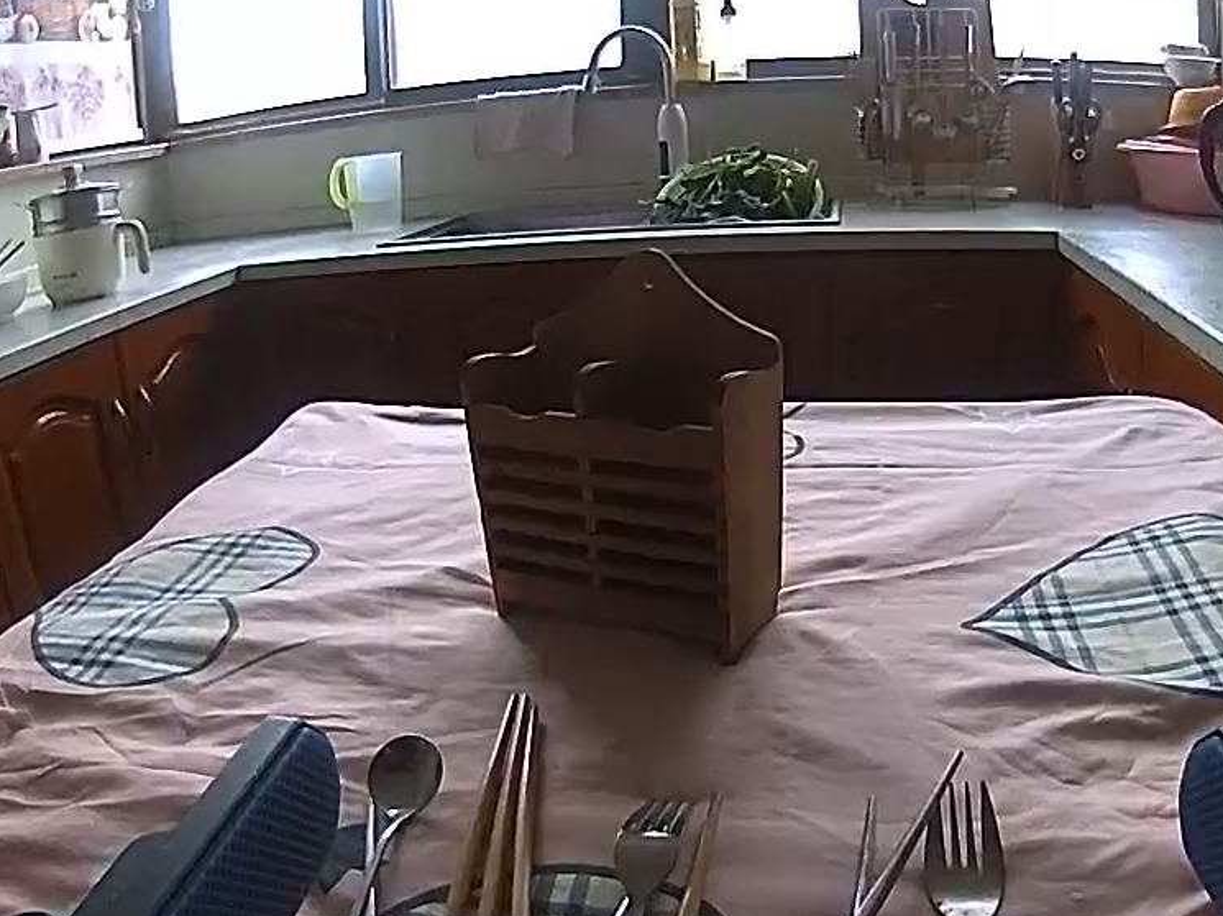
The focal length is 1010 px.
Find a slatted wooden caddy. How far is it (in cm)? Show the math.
Position in the image: (626, 499)
Edge pixels: (620, 630), (624, 259)
Size in pixels = √((624 − 620)² + (630 − 259)²) = 371 px
True size ≈ 19.0 cm
Depth = focal length × true size / size in pixels = 1010 × 19.0 / 371 = 51.7 cm
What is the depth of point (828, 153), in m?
2.034
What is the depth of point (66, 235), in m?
1.367
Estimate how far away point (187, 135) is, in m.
2.165
